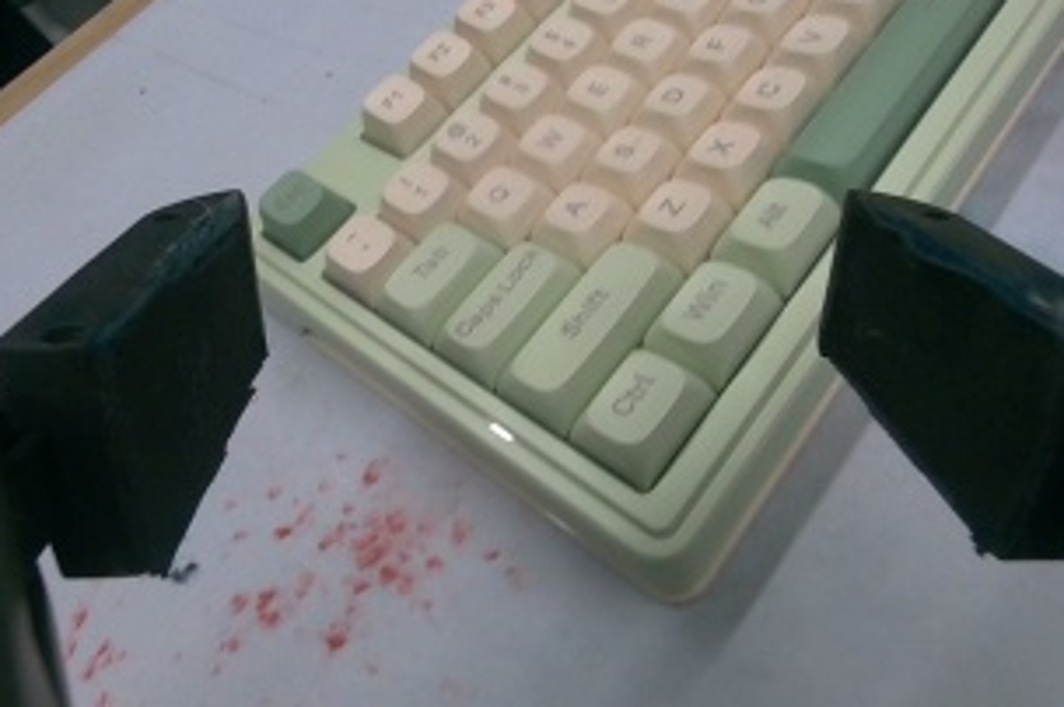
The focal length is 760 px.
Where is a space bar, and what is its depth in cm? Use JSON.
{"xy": [852, 138], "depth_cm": 15.5}
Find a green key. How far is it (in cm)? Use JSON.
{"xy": [306, 211], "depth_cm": 18.6}
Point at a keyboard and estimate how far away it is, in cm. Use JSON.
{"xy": [768, 40], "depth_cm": 18.3}
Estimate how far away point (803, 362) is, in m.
0.139
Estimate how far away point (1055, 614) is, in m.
0.121
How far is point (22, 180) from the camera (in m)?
0.327
